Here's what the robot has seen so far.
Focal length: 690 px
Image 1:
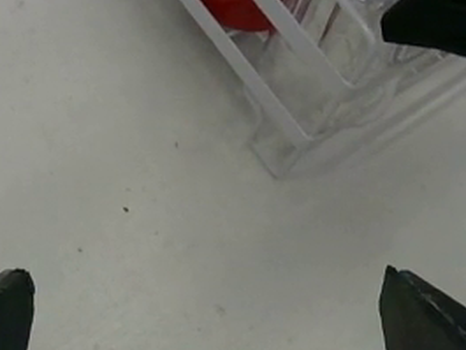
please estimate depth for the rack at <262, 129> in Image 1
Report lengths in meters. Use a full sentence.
Along the camera's viewing axis, the rack at <262, 129> in Image 1 is 0.449 m out.
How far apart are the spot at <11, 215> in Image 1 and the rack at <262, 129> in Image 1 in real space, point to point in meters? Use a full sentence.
Between the spot at <11, 215> in Image 1 and the rack at <262, 129> in Image 1, the distance is 0.167 m.
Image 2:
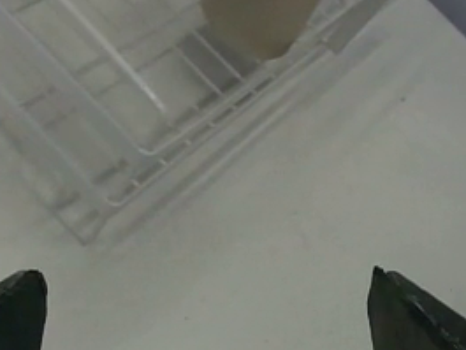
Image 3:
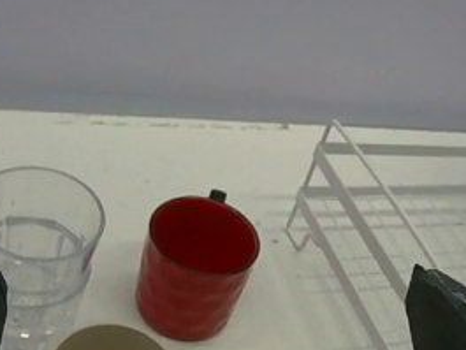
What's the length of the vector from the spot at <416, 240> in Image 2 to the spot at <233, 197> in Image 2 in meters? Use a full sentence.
A string stretched from the spot at <416, 240> in Image 2 to the spot at <233, 197> in Image 2 would measure 0.166 m.
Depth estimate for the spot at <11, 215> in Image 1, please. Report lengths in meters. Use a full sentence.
The spot at <11, 215> in Image 1 lies at roughly 0.377 m from the camera.
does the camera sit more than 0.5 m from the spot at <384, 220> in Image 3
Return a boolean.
true
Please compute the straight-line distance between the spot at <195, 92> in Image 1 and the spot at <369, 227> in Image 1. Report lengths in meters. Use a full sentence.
The direct distance between the spot at <195, 92> in Image 1 and the spot at <369, 227> in Image 1 works out to 0.142 m.
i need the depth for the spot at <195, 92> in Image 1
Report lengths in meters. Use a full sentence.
Seen from the camera, the spot at <195, 92> in Image 1 lies at a depth of 0.447 m.
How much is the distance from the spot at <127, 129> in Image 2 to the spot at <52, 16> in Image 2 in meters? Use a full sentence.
The segment joining the spot at <127, 129> in Image 2 and the spot at <52, 16> in Image 2 has a length of 0.105 m.
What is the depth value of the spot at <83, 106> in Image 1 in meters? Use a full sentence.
Relative to the camera, the spot at <83, 106> in Image 1 sits at a depth of 0.419 m.
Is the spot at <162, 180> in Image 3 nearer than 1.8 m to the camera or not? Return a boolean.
true
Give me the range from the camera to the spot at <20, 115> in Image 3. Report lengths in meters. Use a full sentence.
As far as I can tell, the spot at <20, 115> in Image 3 is 0.732 m from the camera.
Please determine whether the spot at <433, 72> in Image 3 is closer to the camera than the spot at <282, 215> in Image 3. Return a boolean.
false
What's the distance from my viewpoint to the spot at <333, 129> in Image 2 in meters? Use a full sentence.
The camera sees the spot at <333, 129> in Image 2 at a depth of 0.584 m.
